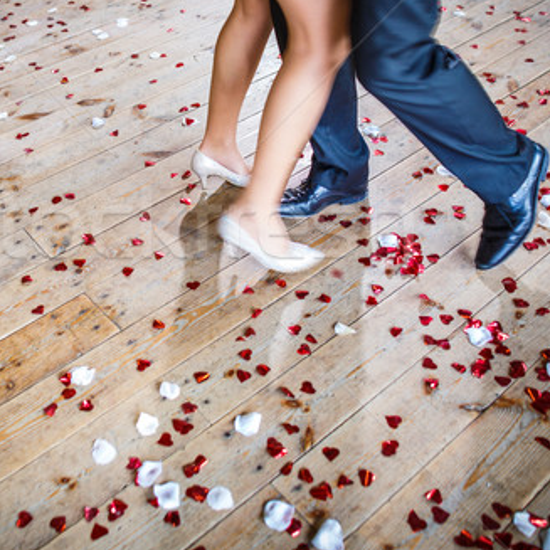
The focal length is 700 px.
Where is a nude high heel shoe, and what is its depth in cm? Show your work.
Location: (266, 259)
Endpoints: (219, 231), (315, 264)
Span in the image = √((315 - 219)² + (264 - 231)²) = 102 px
Actual span ≈ 21.6 cm
Depth = focal length × actual span / span in the image = 700 × 21.6 / 102 = 148.2 cm
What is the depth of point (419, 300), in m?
1.441
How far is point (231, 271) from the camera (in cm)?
151.4
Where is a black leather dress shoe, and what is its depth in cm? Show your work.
Location: (512, 216)
Endpoints: (481, 269), (547, 152)
Span in the image = √((547 - 481)² + (269 - 152)²) = 134 px
Actual span ≈ 27.1 cm
Depth = focal length × actual span / span in the image = 700 × 27.1 / 134 = 141.6 cm
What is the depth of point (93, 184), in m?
1.763
